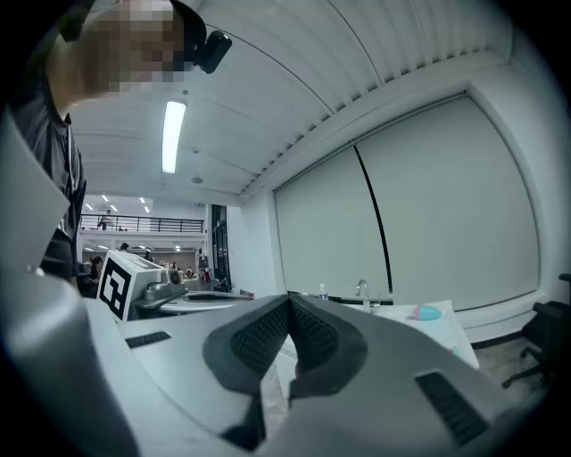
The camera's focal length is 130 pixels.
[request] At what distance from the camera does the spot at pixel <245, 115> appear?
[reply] Approximately 54.6 inches.
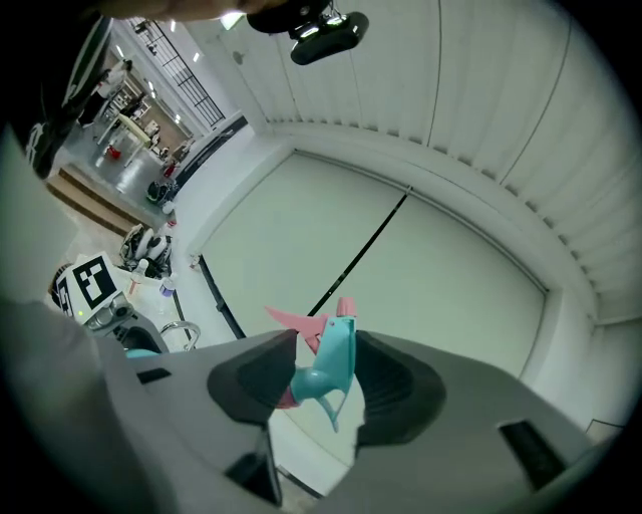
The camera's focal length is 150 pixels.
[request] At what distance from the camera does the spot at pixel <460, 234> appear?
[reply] Approximately 27.2 inches.
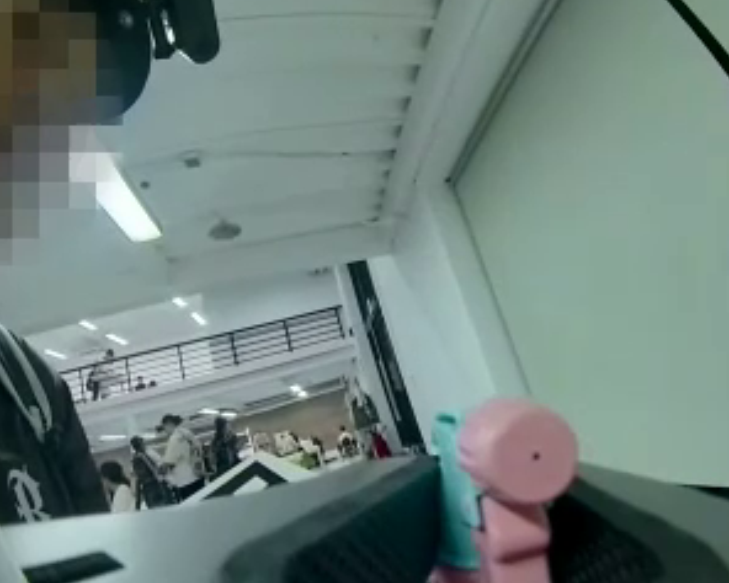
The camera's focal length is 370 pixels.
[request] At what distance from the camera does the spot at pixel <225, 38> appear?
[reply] Approximately 60.6 inches.
